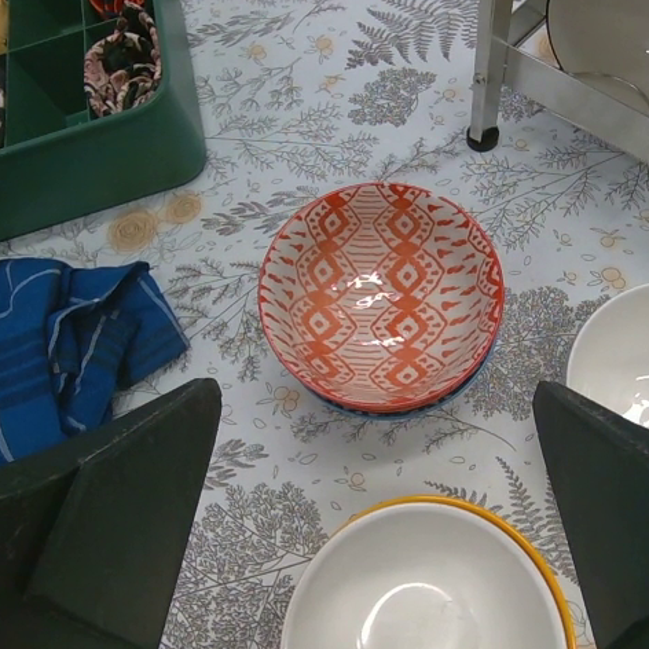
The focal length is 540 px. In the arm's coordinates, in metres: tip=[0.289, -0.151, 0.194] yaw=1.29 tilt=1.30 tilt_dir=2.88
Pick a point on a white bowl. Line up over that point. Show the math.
White bowl: at (426, 576)
Going straight down, the gripper lands at: (405, 485)
Offset right in the image ≈ 0.012 m
Offset up in the image ≈ -0.048 m
Image right, in the arm's axes = (cos(yaw), sin(yaw)) = (cos(1.29), sin(1.29)) = (0.277, 0.961)
Image up, in the arm's axes = (-sin(yaw), cos(yaw)) = (-0.961, 0.277)
Move = offset right × image right + offset up × image up = 0.012 × (0.277, 0.961) + (-0.048) × (-0.961, 0.277) = (0.049, -0.002) m
Target = tip + move = (0.289, -0.151) + (0.049, -0.002) = (0.338, -0.153) m
Distance to move = √(0.049² + (-0.002)²) = 0.049 m
Lined up before the move (within 0.02 m)? 0.049 ≥ 0.02, so no
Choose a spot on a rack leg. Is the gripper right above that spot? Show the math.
Rack leg: at (484, 136)
Going straight down, the gripper lands at: (405, 485)
Offset right in the image ≈ 0.061 m
Offset up in the image ≈ 0.234 m
Image right, in the arm's axes = (cos(yaw), sin(yaw)) = (cos(1.29), sin(1.29)) = (0.277, 0.961)
Image up, in the arm's axes = (-sin(yaw), cos(yaw)) = (-0.961, 0.277)
Move = offset right × image right + offset up × image up = 0.061 × (0.277, 0.961) + 0.234 × (-0.961, 0.277) = (-0.208, 0.123) m
Target = tip + move = (0.289, -0.151) + (-0.208, 0.123) = (0.081, -0.028) m
Distance to move = √((-0.208)² + 0.123²) = 0.242 m
Lined up (within 0.02 m)? 0.242 ≥ 0.02, so no
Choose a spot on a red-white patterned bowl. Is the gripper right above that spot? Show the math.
Red-white patterned bowl: at (381, 301)
Going straight down, the gripper lands at: (405, 485)
Offset right in the image ≈ -0.009 m
Offset up in the image ≈ 0.094 m
Image right, in the arm's axes = (cos(yaw), sin(yaw)) = (cos(1.29), sin(1.29)) = (0.277, 0.961)
Image up, in the arm's axes = (-sin(yaw), cos(yaw)) = (-0.961, 0.277)
Move = offset right × image right + offset up × image up = -0.009 × (0.277, 0.961) + 0.094 × (-0.961, 0.277) = (-0.093, 0.017) m
Target = tip + move = (0.289, -0.151) + (-0.093, 0.017) = (0.196, -0.134) m
Distance to move = √((-0.093)² + 0.017²) = 0.095 m
Lined up (within 0.02 m)? 0.095 ≥ 0.02, so no
